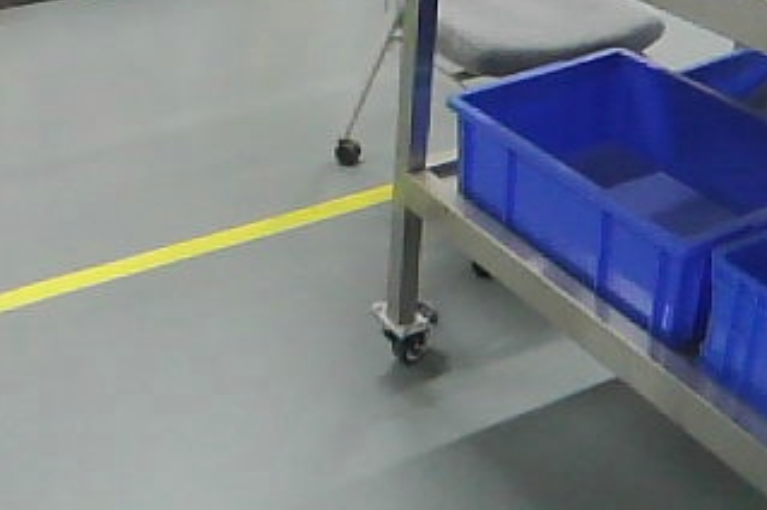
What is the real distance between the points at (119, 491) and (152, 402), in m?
0.212
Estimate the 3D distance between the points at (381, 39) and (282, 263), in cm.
50.4
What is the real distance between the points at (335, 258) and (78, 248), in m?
0.521
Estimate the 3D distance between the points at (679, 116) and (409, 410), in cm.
64.5
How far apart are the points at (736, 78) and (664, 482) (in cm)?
65.2
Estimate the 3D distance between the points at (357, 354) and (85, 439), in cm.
51.3
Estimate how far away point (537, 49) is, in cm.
221.1
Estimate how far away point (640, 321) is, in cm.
153.5
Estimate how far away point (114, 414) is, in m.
1.960
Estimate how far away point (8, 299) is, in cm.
224.6
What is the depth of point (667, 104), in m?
1.871
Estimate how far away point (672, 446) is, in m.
1.927
